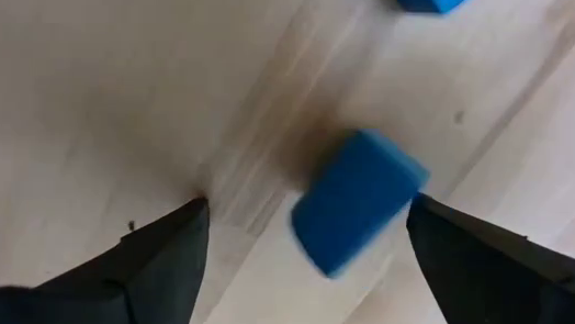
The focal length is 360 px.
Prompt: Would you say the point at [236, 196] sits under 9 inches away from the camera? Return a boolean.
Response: true

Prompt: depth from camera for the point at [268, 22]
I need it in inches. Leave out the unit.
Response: 3.3

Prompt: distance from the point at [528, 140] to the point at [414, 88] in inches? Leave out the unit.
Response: 1.6

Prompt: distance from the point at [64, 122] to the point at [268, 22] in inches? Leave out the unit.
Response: 2.2

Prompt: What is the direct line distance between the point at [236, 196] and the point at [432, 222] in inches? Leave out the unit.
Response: 2.1

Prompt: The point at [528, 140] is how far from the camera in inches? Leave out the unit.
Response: 4.2

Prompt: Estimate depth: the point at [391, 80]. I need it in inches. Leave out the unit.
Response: 3.7

